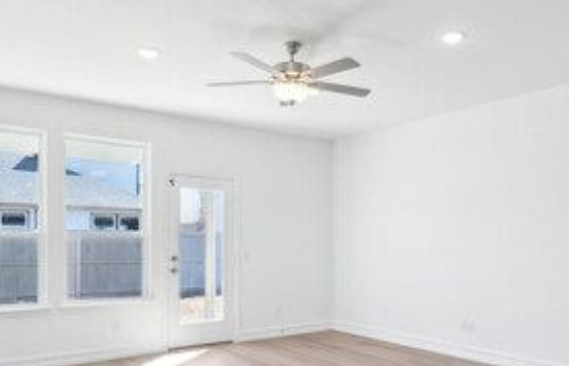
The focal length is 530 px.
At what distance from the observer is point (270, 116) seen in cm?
656

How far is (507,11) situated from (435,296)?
357 centimetres

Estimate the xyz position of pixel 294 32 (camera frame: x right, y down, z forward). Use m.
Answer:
(0.12, -1.06, 3.99)

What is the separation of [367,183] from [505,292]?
8.73ft

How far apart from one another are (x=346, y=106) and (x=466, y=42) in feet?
6.83

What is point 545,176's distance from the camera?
4.93 m

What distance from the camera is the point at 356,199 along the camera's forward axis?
7445mm

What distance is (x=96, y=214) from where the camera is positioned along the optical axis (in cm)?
618

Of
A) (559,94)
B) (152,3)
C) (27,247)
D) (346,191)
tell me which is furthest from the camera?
(346,191)

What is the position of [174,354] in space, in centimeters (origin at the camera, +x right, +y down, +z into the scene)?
(-122, 202, 613)

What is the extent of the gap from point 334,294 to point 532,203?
11.6 ft

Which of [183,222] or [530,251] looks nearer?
[530,251]

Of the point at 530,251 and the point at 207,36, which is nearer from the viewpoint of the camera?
the point at 207,36

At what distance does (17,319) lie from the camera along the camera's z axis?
220 inches

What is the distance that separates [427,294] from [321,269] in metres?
1.93

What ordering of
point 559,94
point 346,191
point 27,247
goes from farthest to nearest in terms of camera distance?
1. point 346,191
2. point 27,247
3. point 559,94

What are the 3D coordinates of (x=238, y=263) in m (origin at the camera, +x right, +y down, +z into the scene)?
(-0.54, 1.09, 6.96)

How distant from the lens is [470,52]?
13.9 ft

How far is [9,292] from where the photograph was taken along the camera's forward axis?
5.68 m

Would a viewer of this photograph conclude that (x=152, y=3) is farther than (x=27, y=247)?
No

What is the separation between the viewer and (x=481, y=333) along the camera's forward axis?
17.6 ft

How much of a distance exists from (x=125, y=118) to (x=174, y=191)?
37.7 inches

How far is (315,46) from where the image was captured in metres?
4.25
